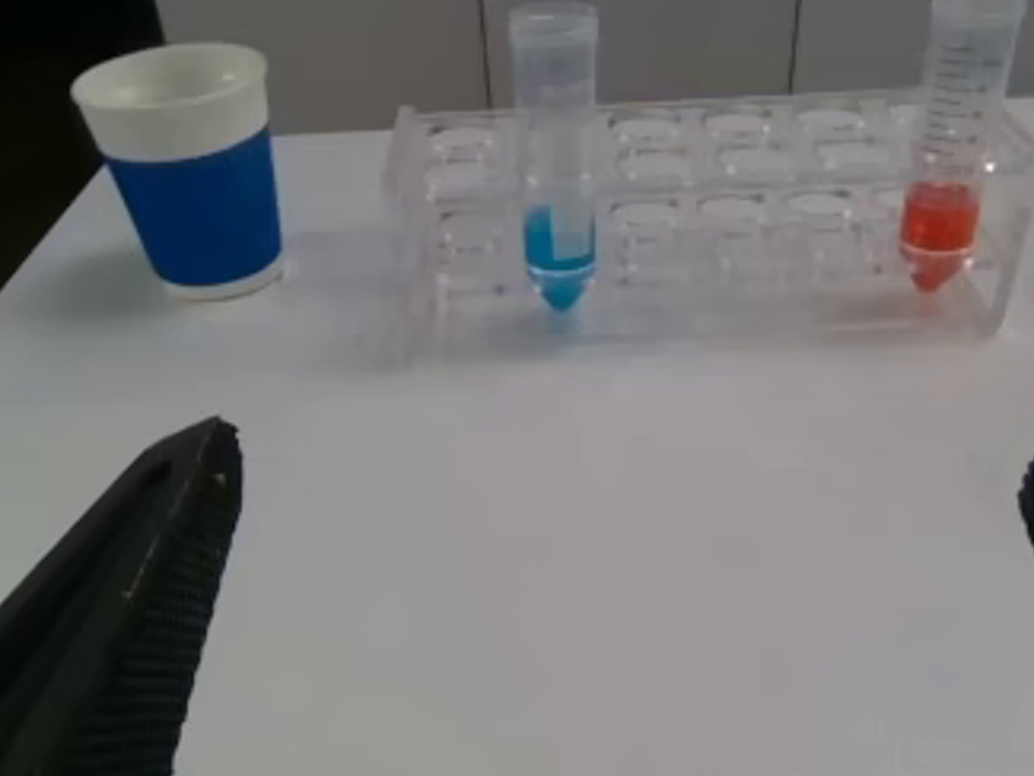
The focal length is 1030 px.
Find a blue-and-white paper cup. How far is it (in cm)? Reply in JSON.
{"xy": [176, 106], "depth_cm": 39.5}
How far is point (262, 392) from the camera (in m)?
0.41
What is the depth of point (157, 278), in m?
0.48
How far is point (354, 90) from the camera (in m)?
1.27
